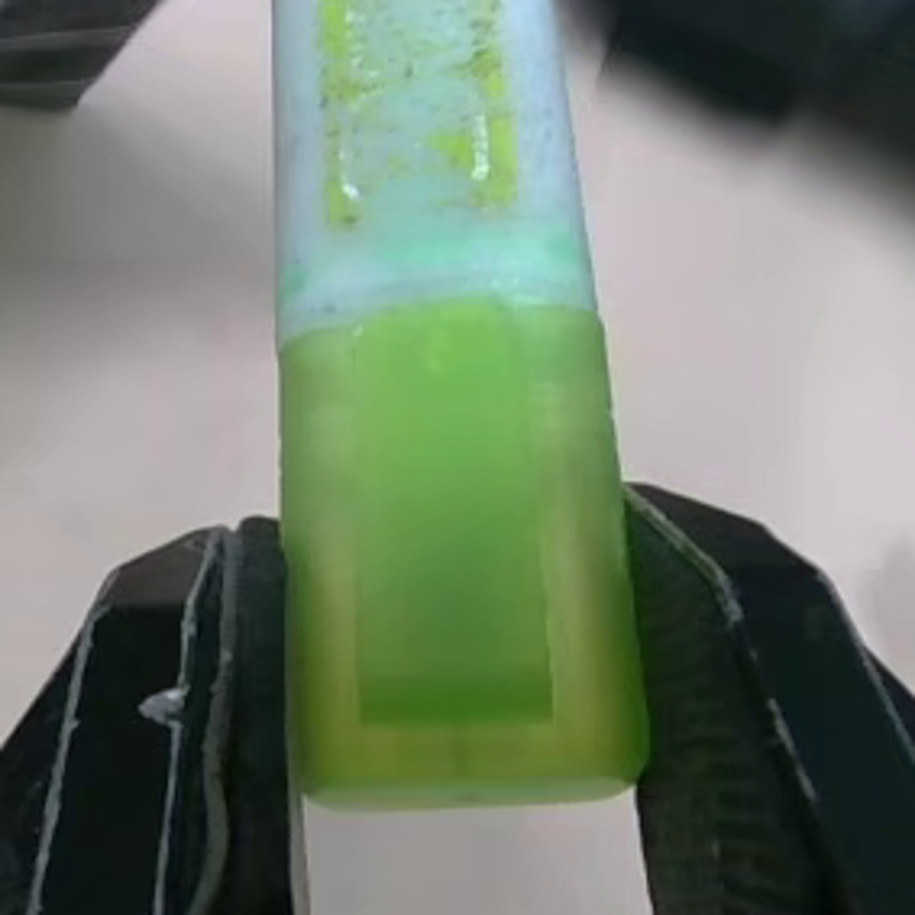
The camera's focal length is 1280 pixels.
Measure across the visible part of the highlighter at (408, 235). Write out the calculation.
Actual size ≈ 2.4 cm
Opposite edges: (280, 243), (584, 226)
Size in pixels = √((584 - 280)² + (243 - 226)²) = 304 px
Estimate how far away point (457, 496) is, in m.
0.087
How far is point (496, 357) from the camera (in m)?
0.092
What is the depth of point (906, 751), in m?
0.064
